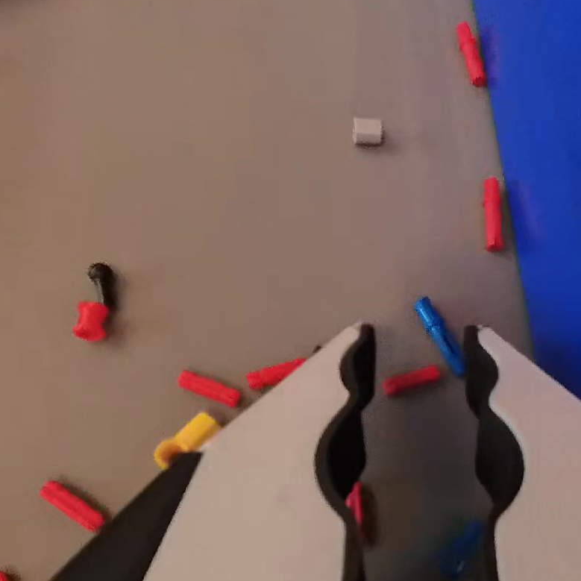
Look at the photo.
**Question:** Is pixel x=552, y=352 more remote from the camera than pixel x=173, y=107?
**Answer:** nope

**Question:** Give me the depth of pixel x=89, y=496. Tell me briefly.
**Answer:** Looks like 14.8 cm.

**Question:** camera to pixel x=526, y=249 distance pls
Tell me briefly.
**Answer:** 16.2 cm.

**Question:** Of the two, pixel x=68, y=547 and pixel x=573, y=71, which one is farther back? Tell me briefly.
**Answer:** Pixel x=68, y=547 is further away.

